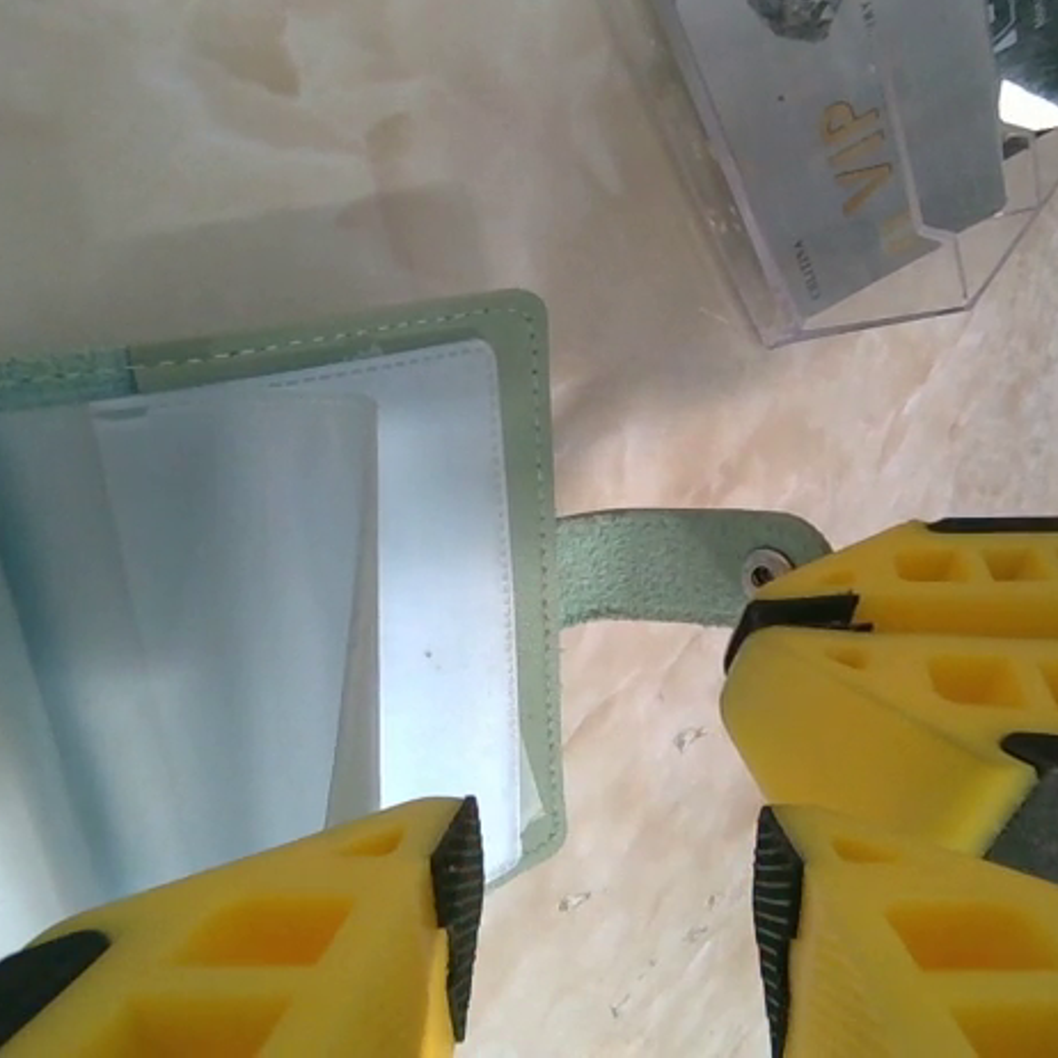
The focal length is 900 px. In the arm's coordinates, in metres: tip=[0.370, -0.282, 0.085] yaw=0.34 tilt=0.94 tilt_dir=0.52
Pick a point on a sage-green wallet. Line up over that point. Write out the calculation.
Sage-green wallet: at (241, 603)
Going straight down, the gripper lands at: (288, 682)
Gap right in the image ≈ -0.005 m
Gap up in the image ≈ 0.013 m
Image right, in the arm's axes = (cos(yaw), sin(yaw)) = (cos(0.34), sin(0.34)) = (0.943, 0.333)
Image up, in the arm's axes = (-sin(yaw), cos(yaw)) = (-0.333, 0.943)
Move = gap right * image right + gap up * image up = -0.005 * (0.943, 0.333) + 0.013 * (-0.333, 0.943) = (-0.009, 0.011) m
Target = tip + move = (0.370, -0.282) + (-0.009, 0.011) = (0.361, -0.271) m
Distance to move = sqrt((-0.009)^2 + 0.011^2) = 0.014 m
Lined up to begin with (within 0.02 m)? 0.014 < 0.02, so yes
